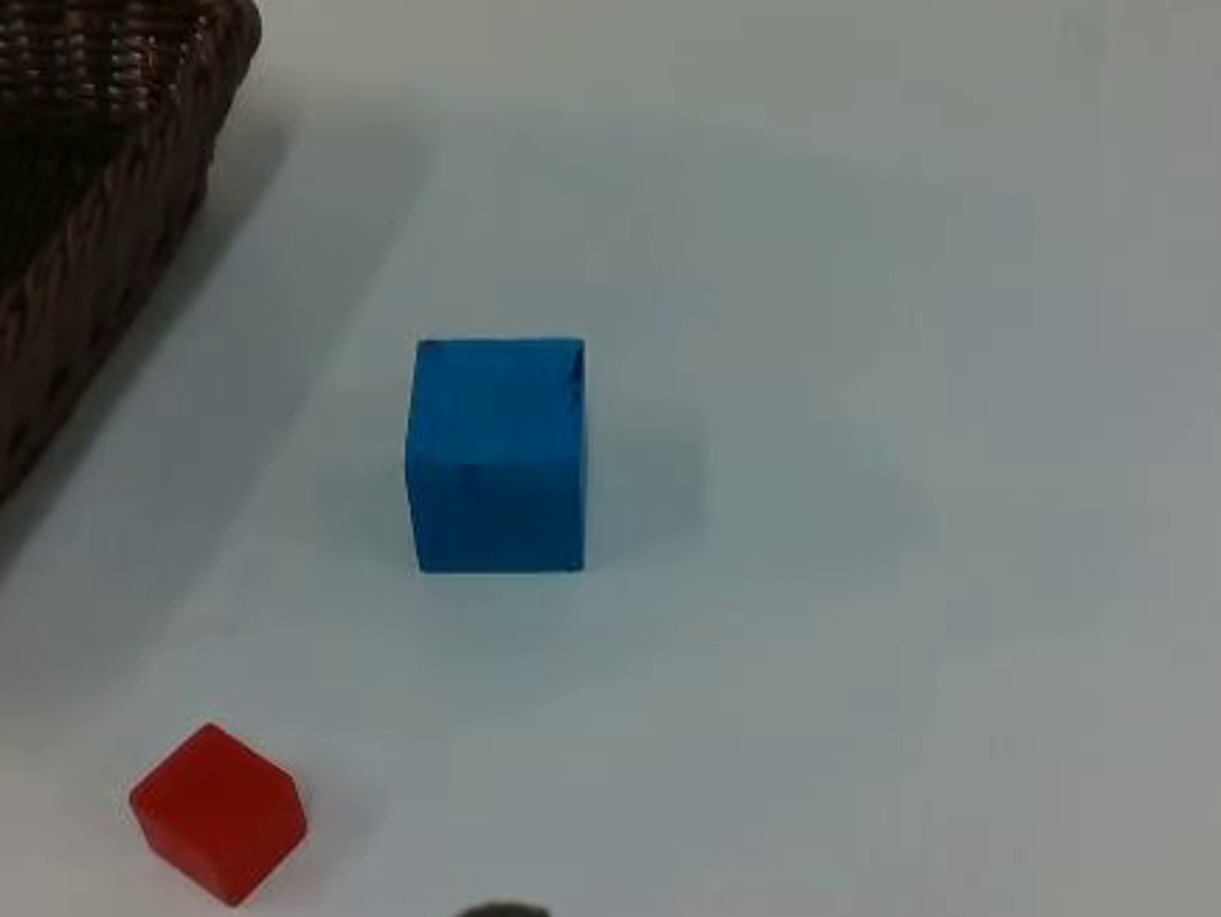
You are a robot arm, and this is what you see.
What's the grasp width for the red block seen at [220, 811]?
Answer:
roughly 0.039 m
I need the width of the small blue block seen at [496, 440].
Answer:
My estimate is 0.049 m.
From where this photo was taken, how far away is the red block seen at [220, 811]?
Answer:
That's 0.426 m.
